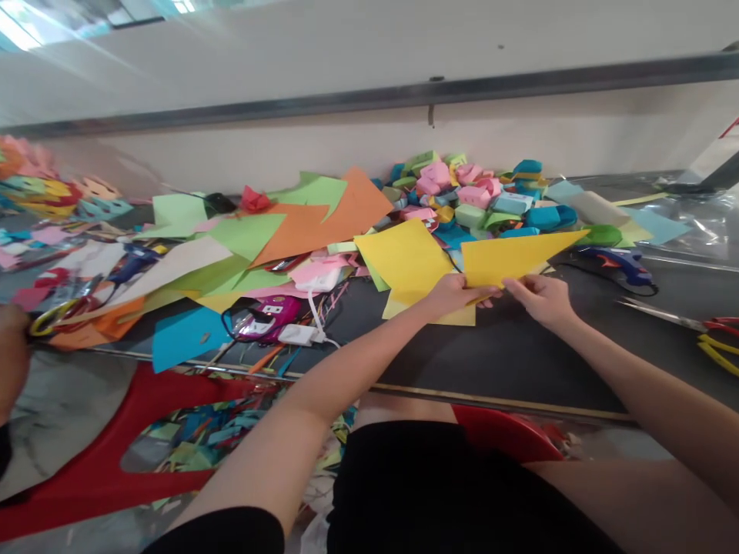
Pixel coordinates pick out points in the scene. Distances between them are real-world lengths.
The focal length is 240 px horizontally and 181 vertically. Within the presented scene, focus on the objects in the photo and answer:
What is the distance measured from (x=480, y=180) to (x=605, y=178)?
365 millimetres

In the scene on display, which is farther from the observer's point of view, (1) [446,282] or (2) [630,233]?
(2) [630,233]

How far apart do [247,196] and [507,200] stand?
0.637 m

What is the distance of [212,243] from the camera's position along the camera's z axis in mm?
652

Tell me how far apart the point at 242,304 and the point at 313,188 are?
431 mm

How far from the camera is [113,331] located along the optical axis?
0.536 metres

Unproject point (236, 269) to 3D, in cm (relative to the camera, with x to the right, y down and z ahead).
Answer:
(-27.0, -2.2, 56.0)

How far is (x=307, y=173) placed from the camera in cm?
68.7

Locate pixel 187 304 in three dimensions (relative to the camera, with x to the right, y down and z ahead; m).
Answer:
(-0.350, 0.072, 0.544)

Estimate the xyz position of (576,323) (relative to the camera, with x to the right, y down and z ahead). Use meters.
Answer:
(0.263, 0.079, 0.274)

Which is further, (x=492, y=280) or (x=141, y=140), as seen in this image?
(x=141, y=140)

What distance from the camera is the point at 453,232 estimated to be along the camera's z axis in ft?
1.678

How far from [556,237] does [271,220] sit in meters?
0.629

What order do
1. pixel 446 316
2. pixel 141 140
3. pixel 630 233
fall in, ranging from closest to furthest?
pixel 446 316 < pixel 630 233 < pixel 141 140

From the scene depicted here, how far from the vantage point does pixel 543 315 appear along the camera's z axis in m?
0.289

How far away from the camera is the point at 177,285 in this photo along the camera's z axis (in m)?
0.569

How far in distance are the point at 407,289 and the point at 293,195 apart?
50.8 centimetres

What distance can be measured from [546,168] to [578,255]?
32.7 cm

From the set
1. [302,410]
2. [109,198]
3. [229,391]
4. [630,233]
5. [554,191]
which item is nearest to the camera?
[302,410]

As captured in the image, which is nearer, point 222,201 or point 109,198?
point 222,201

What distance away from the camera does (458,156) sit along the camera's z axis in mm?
544

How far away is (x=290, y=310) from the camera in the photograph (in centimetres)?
44.3

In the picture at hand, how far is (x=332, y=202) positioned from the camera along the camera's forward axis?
0.623 m
